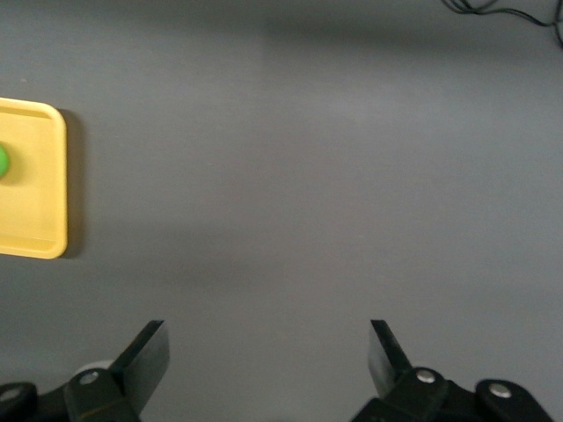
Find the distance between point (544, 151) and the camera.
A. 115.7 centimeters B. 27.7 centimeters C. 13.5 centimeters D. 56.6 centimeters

D. 56.6 centimeters

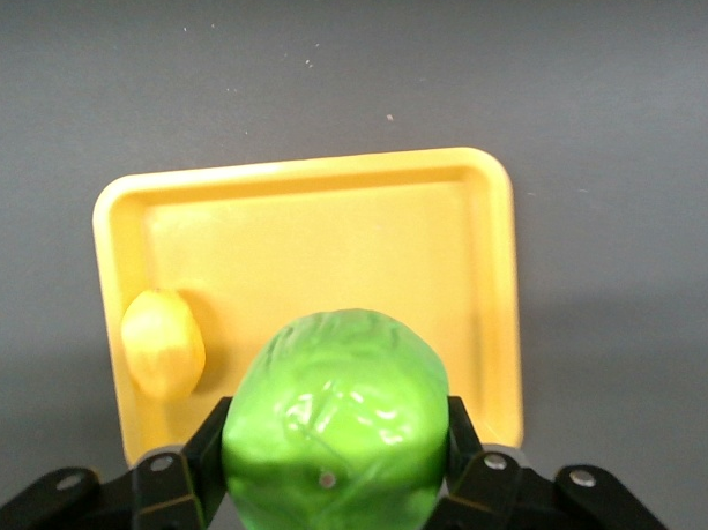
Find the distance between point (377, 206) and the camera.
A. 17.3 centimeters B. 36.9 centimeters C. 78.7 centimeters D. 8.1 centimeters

B. 36.9 centimeters

